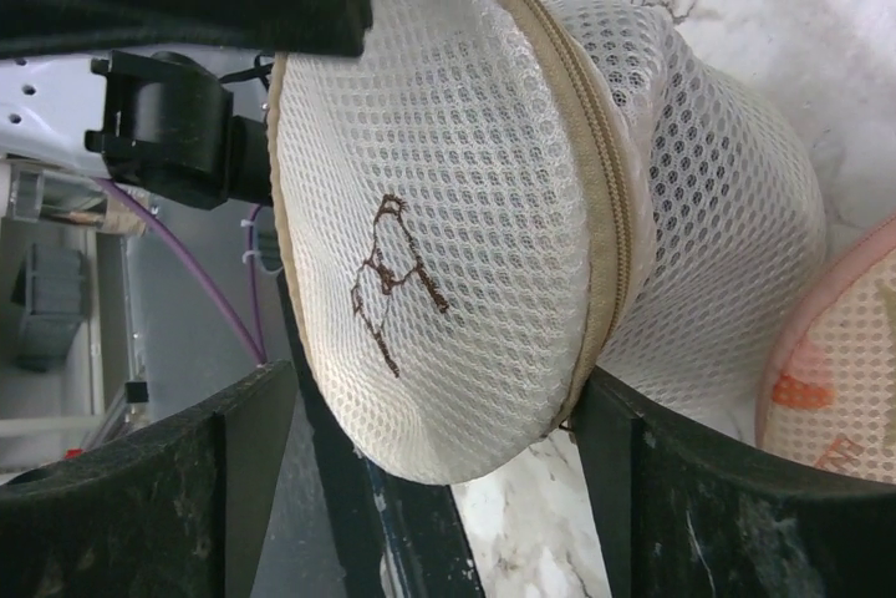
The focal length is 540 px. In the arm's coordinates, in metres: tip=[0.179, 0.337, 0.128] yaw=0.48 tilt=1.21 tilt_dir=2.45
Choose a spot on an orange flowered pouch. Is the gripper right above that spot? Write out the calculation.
Orange flowered pouch: at (869, 393)
Going straight down, the gripper lands at: (631, 375)
Gap right in the image ≈ 0.088 m
Gap up in the image ≈ -0.007 m
Image right, in the arm's axes = (cos(yaw), sin(yaw)) = (cos(0.48), sin(0.48)) = (0.887, 0.462)
Image up, in the arm's axes = (-sin(yaw), cos(yaw)) = (-0.462, 0.887)
Move = gap right · image right + gap up · image up = 0.088 · (0.887, 0.462) + (-0.007) · (-0.462, 0.887) = (0.081, 0.034) m
Target = tip + move = (0.179, 0.337) + (0.081, 0.034) = (0.260, 0.371) m
Distance to move = √(0.081² + 0.034²) = 0.088 m
Lined up (within 0.02 m)? 0.088 ≥ 0.02, so no
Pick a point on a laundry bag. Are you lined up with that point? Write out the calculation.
Laundry bag: at (549, 211)
Going straight down, the gripper lands at: (631, 375)
Gap right in the image ≈ 0.051 m, ignoring height (the point only appears left of the landing spot because of the viewpoint)
Gap up in the image ≈ 0.030 m
Image right, in the arm's axes = (cos(yaw), sin(yaw)) = (cos(0.48), sin(0.48)) = (0.887, 0.462)
Image up, in the arm's axes = (-sin(yaw), cos(yaw)) = (-0.462, 0.887)
Move = gap right · image right + gap up · image up = 0.051 · (0.887, 0.462) + 0.030 · (-0.462, 0.887) = (0.031, 0.050) m
Target = tip + move = (0.179, 0.337) + (0.031, 0.050) = (0.210, 0.387) m
Distance to move = √(0.031² + 0.050²) = 0.059 m
Lined up (within 0.02 m)? 0.059 ≥ 0.02, so no
